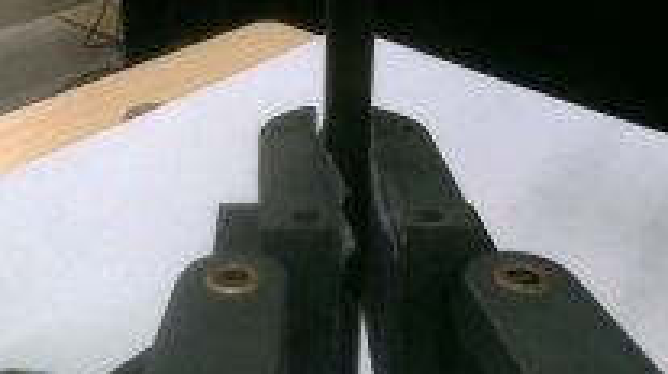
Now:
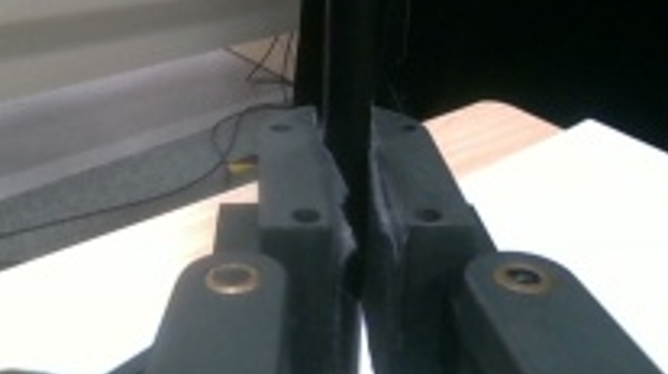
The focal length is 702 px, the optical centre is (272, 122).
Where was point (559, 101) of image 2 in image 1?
hidden
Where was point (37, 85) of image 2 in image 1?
out of view
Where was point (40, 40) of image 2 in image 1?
out of view
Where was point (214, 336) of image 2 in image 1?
on the gripper
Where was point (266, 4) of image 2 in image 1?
out of view
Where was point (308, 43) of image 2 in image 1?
out of view
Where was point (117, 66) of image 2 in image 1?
out of view
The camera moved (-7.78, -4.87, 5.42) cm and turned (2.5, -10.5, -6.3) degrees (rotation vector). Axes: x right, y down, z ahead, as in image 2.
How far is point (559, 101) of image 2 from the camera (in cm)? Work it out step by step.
In image 1: hidden, so can't triangulate
Estimated depth ≈ 129.8 cm
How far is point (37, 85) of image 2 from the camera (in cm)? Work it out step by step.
In image 1: out of view, so can't triangulate
Estimated depth ≈ 150.7 cm
